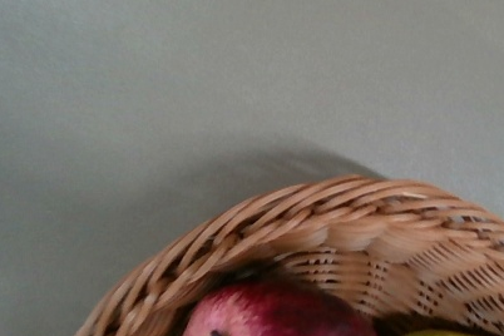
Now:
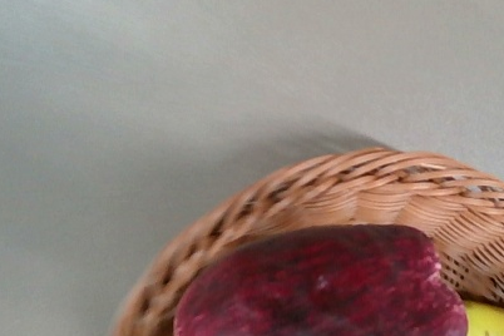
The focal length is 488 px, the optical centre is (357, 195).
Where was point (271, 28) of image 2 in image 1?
[233, 31]
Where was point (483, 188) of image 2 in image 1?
[466, 218]
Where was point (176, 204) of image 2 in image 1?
[123, 228]
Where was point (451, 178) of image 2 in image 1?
[434, 208]
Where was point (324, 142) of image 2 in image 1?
[291, 158]
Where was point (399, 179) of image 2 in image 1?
[377, 210]
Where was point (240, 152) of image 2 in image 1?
[197, 169]
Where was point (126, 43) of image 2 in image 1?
[62, 43]
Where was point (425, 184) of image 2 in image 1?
[405, 216]
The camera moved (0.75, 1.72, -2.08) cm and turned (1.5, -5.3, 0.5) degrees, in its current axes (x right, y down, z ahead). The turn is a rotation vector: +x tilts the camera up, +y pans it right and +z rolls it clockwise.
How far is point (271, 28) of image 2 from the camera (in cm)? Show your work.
In image 1: (233, 31)
Lens distortion: small
Corrected for the turn = (233, 31) rotated by (-1.5, 5.3, -0.5) degrees = (280, 49)
Shift in y = 49 − 28 = 21 px
Pixels from centre = 49 − 195 = -146 px
Depth = (focal length × move down − pixels from centre × move ahead) ÷ shift = (488 × 1.72 − (-146) × (-2.08)) ÷ 21 = (839.36 − 303.68) ÷ 21 = 535.68 ÷ 21 = 25.5 cm
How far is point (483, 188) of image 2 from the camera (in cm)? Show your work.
In image 1: (466, 218)
Lens distortion: small
Corrected for the turn = (466, 218) rotated by (-1.5, 5.3, -0.5) degrees = (515, 230)
Shift in y = 230 − 188 = 42 px
Pixels from centre = 230 − 195 = 35 px
Depth = (focal length × move down − pixels from centre × move ahead) ÷ shift = (488 × 1.72 − 35 × (-2.08)) ÷ 42 = (839.36 − (-72.8)) ÷ 42 = 912.16 ÷ 42 = 21.7 cm
